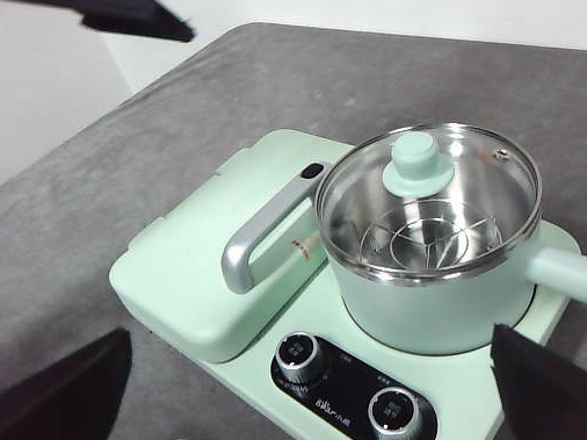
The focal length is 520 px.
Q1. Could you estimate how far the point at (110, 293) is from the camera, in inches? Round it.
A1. about 24 in

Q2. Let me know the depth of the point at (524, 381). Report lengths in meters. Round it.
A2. about 0.10 m

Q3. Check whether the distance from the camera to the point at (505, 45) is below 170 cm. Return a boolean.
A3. true

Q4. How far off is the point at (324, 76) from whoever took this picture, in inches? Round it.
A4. about 33 in

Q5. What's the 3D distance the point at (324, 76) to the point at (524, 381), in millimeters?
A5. about 782 mm

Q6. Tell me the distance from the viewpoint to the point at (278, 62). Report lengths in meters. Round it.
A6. about 0.92 m

